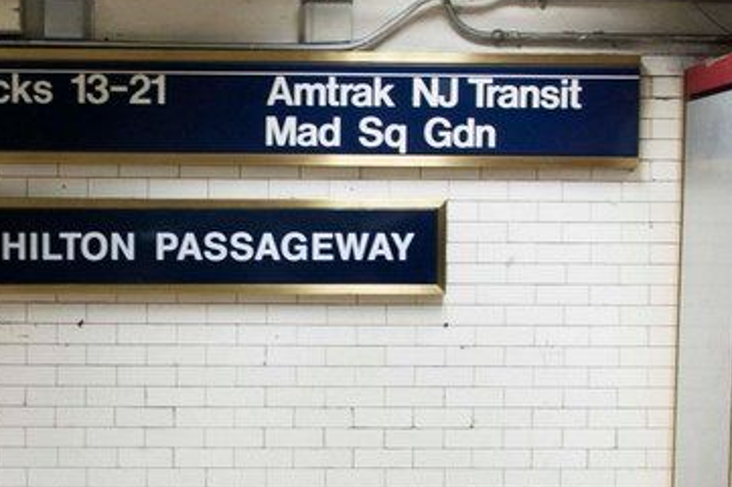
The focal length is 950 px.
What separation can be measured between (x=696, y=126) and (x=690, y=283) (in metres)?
0.72

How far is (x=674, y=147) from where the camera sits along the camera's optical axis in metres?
4.86

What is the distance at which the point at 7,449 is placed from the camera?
4.30 m

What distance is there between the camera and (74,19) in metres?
4.36

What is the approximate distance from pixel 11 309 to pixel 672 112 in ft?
10.8

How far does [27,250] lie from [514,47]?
98.5 inches

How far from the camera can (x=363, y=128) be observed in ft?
15.0

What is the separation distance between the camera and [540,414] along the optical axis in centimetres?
473

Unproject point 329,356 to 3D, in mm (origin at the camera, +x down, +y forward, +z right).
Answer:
(540, 4564, -183)

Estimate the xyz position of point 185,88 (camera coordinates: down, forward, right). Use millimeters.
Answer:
(-727, 4417, -850)

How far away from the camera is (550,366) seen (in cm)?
474

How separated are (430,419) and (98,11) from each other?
2.52m

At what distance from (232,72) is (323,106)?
1.50ft

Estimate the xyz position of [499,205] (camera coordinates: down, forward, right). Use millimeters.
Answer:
(-174, 4707, 616)

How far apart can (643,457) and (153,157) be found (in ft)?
9.05

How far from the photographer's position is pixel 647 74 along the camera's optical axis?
4.84 m

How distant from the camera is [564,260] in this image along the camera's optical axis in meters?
4.76

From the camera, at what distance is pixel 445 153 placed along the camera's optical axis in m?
4.62
